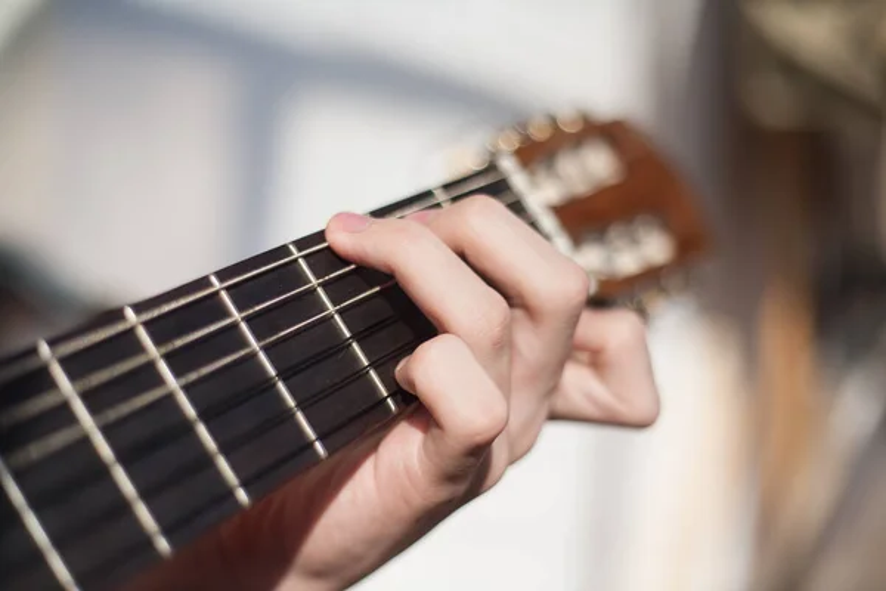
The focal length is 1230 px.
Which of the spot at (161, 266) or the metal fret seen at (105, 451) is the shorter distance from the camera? The metal fret seen at (105, 451).
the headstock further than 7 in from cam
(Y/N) Y.
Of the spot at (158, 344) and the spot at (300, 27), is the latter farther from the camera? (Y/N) Y.
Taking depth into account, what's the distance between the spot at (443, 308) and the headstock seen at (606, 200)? ~4.3 in.
